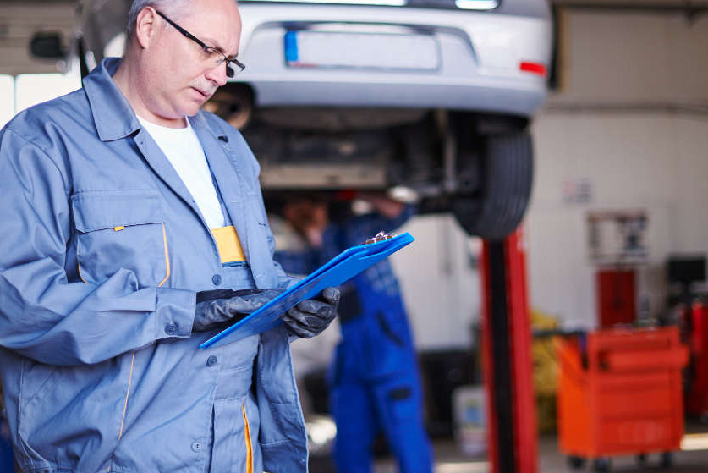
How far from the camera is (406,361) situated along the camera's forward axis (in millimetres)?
3122

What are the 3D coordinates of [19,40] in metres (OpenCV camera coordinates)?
(-3.29, -1.93, 6.83)

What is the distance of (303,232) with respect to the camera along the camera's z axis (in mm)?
3536

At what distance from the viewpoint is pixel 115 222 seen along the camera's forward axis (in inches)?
44.2

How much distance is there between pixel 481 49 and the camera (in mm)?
2076

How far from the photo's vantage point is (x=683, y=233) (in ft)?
25.9

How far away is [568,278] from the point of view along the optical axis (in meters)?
8.35

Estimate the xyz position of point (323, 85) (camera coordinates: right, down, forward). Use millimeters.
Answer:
(-85, -423, 1972)

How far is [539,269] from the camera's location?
8302 millimetres

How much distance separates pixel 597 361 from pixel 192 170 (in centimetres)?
380

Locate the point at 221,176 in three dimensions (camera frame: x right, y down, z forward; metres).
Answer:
(-0.25, -0.11, 1.32)

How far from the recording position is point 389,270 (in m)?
3.29

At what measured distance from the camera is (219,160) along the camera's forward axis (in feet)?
4.44

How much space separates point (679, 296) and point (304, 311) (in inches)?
278

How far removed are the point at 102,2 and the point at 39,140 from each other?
106 cm

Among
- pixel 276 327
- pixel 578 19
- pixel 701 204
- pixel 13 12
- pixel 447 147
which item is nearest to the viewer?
pixel 276 327

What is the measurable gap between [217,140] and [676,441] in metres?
4.12

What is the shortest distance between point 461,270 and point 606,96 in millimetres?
2700

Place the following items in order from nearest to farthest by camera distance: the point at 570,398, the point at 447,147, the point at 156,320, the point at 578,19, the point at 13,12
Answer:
the point at 156,320
the point at 447,147
the point at 570,398
the point at 13,12
the point at 578,19

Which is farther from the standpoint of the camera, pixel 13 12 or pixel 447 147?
pixel 13 12

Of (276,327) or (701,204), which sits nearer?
(276,327)

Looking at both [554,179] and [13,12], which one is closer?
[13,12]

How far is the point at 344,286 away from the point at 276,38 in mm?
1593
